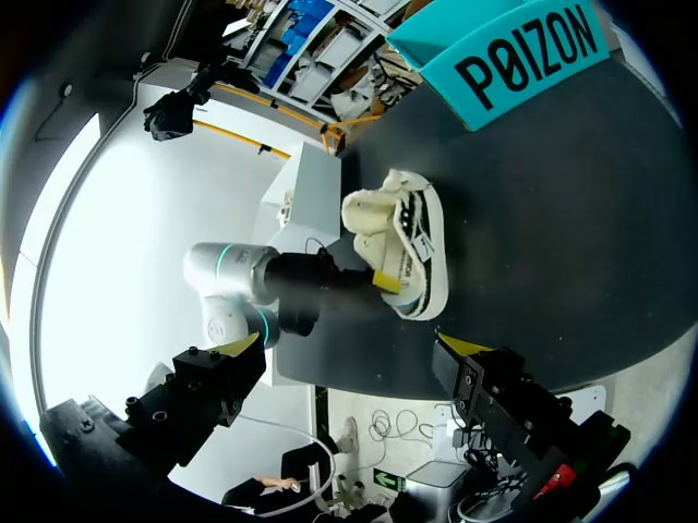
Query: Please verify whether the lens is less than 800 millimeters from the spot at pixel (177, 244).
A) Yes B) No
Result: B)
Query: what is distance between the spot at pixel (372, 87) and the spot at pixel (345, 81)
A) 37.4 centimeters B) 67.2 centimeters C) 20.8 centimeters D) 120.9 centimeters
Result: A)
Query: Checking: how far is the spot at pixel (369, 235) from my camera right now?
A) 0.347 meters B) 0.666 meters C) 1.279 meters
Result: A)
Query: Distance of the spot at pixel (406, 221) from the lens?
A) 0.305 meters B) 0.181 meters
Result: A)
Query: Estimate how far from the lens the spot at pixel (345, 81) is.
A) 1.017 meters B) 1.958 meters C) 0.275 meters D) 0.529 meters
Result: B)
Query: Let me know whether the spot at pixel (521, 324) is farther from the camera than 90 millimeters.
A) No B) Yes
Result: B)
